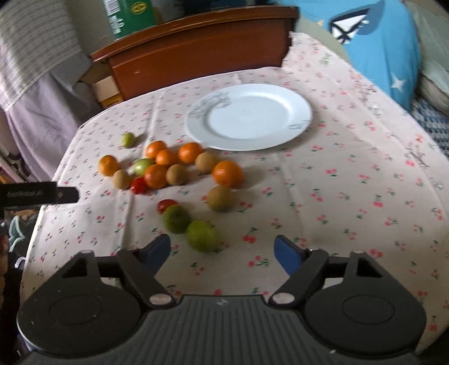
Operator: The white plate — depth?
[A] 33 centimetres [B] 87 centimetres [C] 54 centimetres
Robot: A
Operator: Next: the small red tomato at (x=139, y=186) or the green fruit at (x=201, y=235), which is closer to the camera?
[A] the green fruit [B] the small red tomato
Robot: A
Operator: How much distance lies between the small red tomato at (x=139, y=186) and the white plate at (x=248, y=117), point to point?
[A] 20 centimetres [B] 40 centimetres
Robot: A
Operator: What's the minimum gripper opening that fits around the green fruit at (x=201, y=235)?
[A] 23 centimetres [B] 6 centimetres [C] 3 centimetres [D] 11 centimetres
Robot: C
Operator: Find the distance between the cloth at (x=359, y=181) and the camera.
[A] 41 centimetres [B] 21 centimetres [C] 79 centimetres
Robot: B
